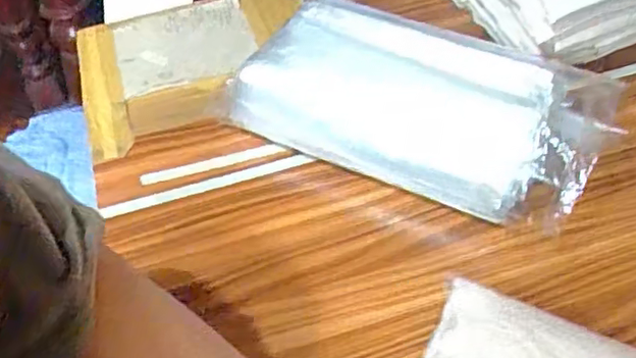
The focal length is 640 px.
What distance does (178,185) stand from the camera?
2.012 ft

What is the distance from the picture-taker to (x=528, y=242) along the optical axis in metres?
0.552

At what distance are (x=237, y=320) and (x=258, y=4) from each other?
0.421 metres

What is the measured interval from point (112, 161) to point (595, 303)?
449 mm

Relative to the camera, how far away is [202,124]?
0.636m

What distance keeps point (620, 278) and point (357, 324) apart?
0.216 metres

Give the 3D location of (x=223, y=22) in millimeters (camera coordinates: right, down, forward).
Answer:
(-109, -180, 741)

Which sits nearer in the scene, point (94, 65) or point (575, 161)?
point (575, 161)

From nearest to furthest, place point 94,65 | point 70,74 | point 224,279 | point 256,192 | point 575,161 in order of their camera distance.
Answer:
point 575,161
point 224,279
point 256,192
point 94,65
point 70,74

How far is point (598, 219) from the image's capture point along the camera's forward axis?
562 millimetres

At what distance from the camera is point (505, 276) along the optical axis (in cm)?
53.2

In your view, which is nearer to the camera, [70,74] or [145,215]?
[145,215]

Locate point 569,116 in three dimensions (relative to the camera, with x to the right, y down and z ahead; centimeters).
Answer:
(23.5, -5.8, 60.6)

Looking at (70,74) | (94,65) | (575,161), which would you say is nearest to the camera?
(575,161)

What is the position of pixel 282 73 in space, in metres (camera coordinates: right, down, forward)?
(-0.033, -0.098, 0.597)

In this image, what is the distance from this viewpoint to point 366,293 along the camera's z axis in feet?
1.747

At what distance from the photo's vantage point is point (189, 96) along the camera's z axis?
2.205ft

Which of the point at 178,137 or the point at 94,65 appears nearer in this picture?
the point at 178,137

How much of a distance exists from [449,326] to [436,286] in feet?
0.169

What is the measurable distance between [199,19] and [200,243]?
0.311m

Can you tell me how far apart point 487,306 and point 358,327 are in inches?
4.00

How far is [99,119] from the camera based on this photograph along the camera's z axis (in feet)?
2.203

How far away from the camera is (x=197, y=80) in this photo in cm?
68.2
